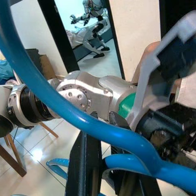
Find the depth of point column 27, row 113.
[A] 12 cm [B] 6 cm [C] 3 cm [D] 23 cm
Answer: [D]
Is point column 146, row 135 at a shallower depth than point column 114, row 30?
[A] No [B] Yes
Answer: [B]
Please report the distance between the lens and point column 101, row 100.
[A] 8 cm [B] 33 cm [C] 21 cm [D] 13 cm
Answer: [C]
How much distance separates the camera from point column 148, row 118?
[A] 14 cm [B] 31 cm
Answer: [A]
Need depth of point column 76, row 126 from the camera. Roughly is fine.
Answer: 6 cm
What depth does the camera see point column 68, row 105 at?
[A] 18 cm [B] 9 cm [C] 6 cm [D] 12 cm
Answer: [C]
